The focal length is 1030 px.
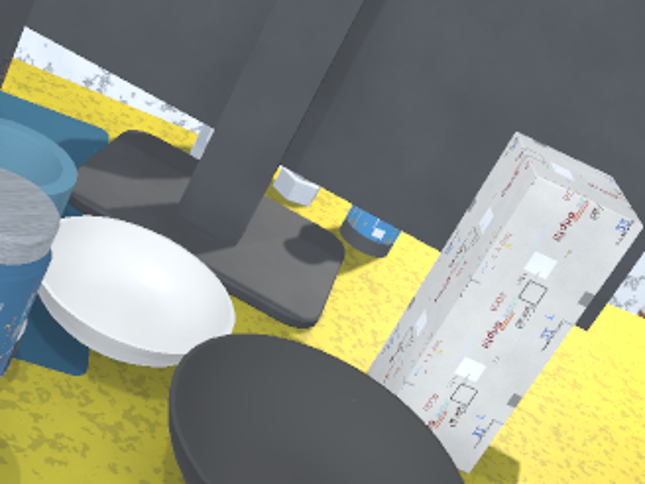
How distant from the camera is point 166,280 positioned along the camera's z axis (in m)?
0.706

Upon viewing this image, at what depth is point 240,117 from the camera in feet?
2.503

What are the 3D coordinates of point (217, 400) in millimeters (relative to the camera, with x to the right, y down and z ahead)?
(-63, 94, 618)

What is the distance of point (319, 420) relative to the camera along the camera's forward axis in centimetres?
65.4

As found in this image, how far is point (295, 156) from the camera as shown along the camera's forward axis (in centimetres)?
79.5

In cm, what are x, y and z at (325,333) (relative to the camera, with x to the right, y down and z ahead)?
(0.1, 6.8, 78.1)

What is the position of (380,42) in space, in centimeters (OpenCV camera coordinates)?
(4.2, -14.6, 75.0)

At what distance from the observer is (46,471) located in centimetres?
53.1

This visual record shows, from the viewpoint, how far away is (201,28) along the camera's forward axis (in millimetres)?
769

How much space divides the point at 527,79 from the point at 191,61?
251mm

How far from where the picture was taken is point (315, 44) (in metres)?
0.732

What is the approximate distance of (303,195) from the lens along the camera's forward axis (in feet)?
3.113

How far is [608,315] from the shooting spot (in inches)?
42.51
